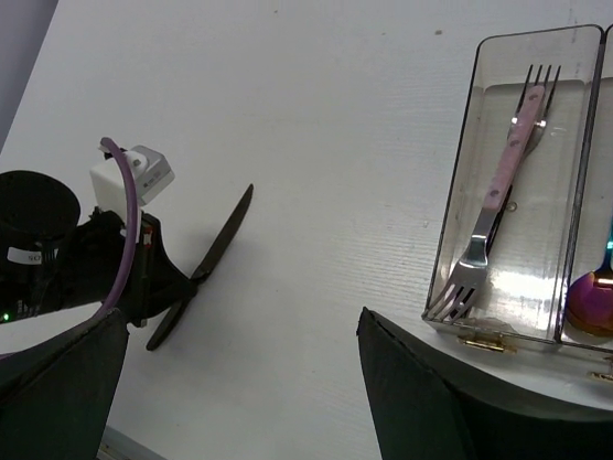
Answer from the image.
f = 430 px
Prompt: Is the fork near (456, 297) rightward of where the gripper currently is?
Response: Yep.

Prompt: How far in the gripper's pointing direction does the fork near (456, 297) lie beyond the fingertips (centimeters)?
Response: 10.4cm.

